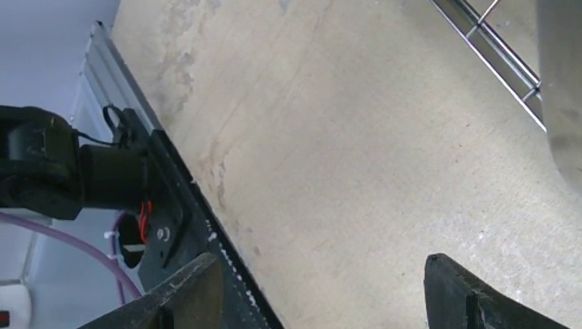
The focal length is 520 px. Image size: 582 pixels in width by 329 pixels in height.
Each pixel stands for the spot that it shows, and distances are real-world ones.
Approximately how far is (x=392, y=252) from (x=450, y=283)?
6.76 inches

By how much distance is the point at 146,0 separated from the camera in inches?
23.91

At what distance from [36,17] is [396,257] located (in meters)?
0.601

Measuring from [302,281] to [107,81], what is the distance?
445 mm

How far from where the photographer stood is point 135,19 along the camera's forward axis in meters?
0.629

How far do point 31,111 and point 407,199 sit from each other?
34.6cm

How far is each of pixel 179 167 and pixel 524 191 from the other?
352mm

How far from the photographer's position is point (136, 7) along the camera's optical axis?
62.8cm

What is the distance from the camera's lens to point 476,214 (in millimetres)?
245

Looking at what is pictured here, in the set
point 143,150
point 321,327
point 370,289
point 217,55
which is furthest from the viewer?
point 143,150

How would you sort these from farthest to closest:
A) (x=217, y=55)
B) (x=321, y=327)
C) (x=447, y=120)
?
(x=217, y=55) → (x=321, y=327) → (x=447, y=120)

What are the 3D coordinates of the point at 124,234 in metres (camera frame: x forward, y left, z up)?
(0.555, 0.176, -0.076)

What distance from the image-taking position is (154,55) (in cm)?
57.8

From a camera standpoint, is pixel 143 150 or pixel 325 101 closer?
pixel 325 101

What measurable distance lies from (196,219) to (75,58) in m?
0.396

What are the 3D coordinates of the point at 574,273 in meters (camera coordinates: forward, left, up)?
(0.205, -0.119, -0.046)

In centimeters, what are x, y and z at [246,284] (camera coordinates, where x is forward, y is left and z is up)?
(39.3, 3.4, -9.3)

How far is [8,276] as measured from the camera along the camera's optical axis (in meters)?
0.969

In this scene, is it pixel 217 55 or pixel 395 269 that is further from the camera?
pixel 217 55

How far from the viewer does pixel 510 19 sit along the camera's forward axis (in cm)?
24.3

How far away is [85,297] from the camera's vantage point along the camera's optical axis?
67.2cm

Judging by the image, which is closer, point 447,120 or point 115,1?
point 447,120

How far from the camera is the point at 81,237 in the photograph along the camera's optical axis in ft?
2.299
